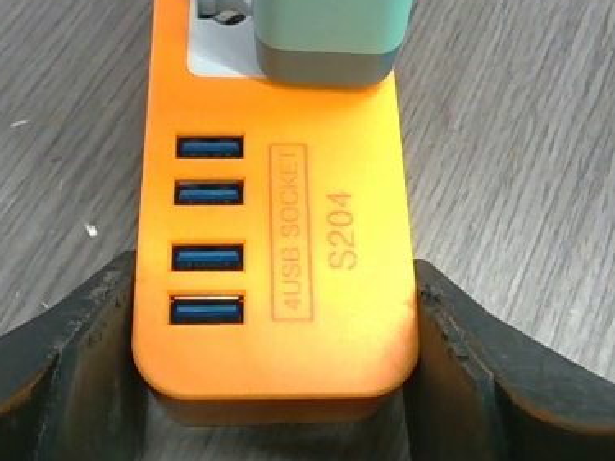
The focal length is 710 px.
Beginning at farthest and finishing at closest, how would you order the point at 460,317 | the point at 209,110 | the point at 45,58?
the point at 45,58 → the point at 209,110 → the point at 460,317

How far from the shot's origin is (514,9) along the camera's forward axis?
18.6cm

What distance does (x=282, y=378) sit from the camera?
0.116 m

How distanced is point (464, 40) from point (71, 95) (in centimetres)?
10.0

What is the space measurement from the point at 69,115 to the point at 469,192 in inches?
3.77

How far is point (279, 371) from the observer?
0.382 feet

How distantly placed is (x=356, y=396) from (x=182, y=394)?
2.8cm

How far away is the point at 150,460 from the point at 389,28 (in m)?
0.093

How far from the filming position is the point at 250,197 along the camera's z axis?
12.6 cm

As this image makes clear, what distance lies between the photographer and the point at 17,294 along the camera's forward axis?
0.489 ft

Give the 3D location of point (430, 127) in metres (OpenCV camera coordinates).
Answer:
(0.029, -0.025, 0.171)

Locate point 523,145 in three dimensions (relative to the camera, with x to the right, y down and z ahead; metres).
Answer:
(0.052, -0.021, 0.171)

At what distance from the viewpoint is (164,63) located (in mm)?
135

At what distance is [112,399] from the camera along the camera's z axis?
0.111 meters

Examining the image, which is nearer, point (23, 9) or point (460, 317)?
point (460, 317)

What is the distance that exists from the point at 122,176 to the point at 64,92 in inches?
1.07

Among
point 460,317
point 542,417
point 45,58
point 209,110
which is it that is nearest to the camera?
point 542,417

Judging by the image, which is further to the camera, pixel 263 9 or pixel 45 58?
pixel 45 58

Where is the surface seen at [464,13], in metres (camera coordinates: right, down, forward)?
(0.041, -0.057, 0.184)

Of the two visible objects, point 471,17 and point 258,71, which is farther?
point 471,17

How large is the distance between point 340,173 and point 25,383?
0.067m

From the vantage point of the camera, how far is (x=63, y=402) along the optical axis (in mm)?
86

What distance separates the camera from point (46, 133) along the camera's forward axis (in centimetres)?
16.3
